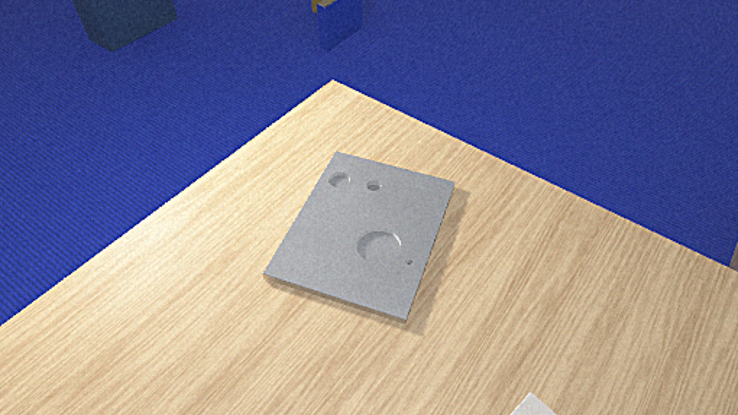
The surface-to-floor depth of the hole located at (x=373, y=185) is 0.7 cm.
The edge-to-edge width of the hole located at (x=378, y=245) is 4.6 cm.
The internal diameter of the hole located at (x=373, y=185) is 1.6 cm.
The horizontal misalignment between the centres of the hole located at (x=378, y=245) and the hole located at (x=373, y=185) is 8.3 cm.
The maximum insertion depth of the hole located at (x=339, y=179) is 0.6 cm.
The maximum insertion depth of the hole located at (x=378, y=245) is 0.6 cm.
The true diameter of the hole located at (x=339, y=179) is 2.4 cm.
